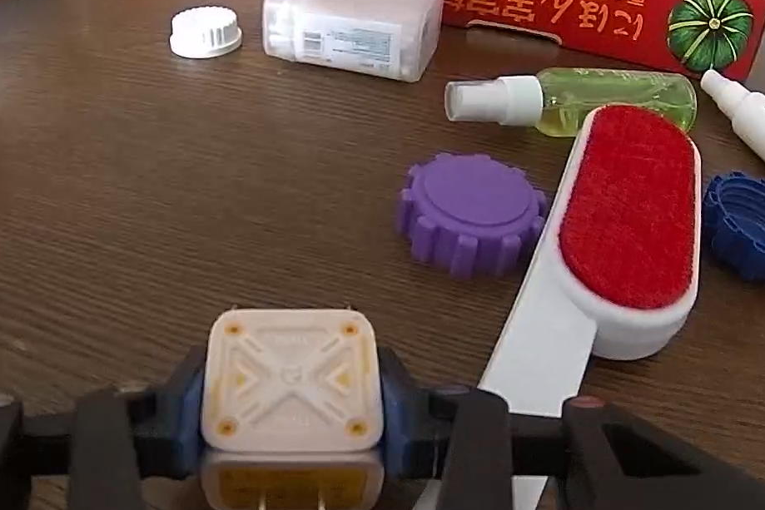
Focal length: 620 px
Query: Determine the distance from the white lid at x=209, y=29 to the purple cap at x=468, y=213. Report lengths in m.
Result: 0.192 m
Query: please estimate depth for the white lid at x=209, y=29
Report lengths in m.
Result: 0.328 m
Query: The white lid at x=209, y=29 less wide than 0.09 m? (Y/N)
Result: Y
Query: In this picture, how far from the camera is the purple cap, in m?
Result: 0.202 m
